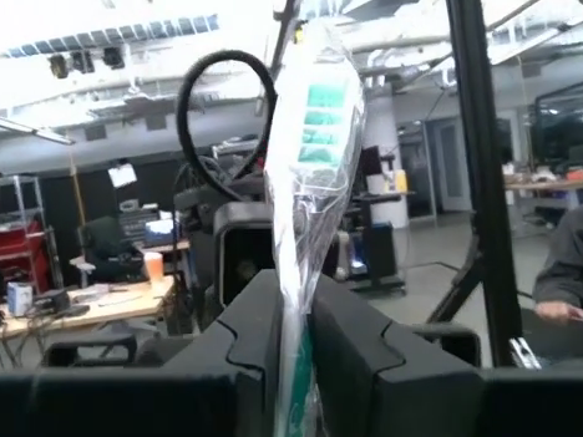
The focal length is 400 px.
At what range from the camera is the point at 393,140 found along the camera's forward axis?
4.907 metres

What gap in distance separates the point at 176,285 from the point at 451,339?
2.093m

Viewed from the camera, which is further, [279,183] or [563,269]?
[563,269]

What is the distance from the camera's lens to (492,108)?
22.66 inches

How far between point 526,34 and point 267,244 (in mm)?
5819

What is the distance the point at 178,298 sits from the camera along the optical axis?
6.841ft

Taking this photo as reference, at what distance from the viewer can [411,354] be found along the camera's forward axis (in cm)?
6.4

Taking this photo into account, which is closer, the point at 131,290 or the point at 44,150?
the point at 131,290

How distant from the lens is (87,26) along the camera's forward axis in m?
3.528

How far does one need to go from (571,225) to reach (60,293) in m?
2.111

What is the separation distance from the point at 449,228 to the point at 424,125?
1.274 m

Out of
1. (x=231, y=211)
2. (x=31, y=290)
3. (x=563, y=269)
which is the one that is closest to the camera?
(x=231, y=211)

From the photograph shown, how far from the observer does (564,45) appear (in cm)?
490.6

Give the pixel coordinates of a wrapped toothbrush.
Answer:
[309, 182]

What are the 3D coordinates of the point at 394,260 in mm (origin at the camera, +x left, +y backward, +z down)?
(-996, -4061, 417)

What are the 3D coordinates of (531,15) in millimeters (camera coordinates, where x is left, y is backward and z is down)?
(-2649, -4718, -2259)

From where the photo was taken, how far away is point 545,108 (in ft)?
16.325

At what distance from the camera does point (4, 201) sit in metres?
4.147
